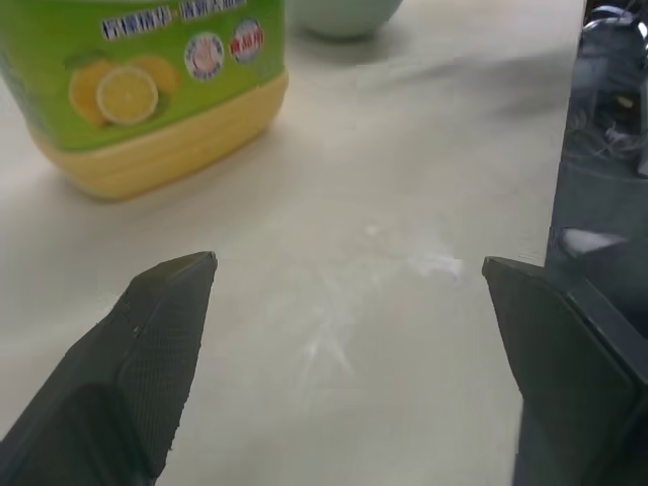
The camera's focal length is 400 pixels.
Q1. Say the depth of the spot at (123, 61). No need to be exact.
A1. 6 inches

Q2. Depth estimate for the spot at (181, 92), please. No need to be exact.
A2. 7 inches

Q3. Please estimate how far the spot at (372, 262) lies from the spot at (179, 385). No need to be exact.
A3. 5 inches

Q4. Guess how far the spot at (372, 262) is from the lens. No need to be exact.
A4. 8 inches

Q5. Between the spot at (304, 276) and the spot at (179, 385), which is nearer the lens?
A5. the spot at (179, 385)

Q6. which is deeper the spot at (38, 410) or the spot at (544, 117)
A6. the spot at (544, 117)

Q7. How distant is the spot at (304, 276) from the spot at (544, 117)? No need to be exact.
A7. 9 inches

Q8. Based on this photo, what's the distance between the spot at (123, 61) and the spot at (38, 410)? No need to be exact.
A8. 6 inches

